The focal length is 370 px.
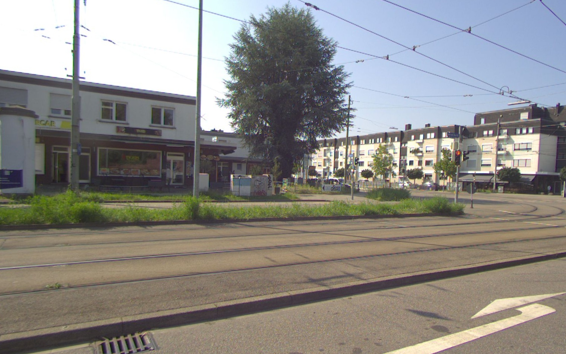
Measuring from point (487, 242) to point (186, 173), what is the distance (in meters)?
24.9

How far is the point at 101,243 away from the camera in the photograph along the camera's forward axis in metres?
7.34

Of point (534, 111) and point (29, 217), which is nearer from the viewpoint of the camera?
point (29, 217)

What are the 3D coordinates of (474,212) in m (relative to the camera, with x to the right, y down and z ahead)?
(9.26, 1.65, 17.53)

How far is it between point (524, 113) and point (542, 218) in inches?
2489

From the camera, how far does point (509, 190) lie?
60795 millimetres

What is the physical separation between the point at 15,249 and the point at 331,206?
10000 mm

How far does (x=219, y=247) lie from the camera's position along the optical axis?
736 cm

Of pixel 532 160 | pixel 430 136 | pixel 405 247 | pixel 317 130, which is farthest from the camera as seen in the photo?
pixel 430 136

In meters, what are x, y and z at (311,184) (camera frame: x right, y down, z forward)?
(2.54, 0.67, 33.06)

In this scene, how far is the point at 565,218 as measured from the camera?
16.2m

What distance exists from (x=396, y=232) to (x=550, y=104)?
7443cm

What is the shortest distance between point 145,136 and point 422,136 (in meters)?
65.6

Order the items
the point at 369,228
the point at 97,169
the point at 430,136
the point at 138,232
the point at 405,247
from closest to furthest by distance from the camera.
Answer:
the point at 405,247, the point at 138,232, the point at 369,228, the point at 97,169, the point at 430,136

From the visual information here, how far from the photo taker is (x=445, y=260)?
6.84 meters

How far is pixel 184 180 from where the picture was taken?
30210 mm

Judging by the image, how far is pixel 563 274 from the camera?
615 cm

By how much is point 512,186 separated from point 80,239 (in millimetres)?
68247

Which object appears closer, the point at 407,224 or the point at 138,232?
the point at 138,232

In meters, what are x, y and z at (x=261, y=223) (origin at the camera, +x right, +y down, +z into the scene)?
(-0.66, 1.37, 11.29)

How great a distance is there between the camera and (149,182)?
24.1 m

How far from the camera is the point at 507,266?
6788 millimetres

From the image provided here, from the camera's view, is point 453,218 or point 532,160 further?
point 532,160
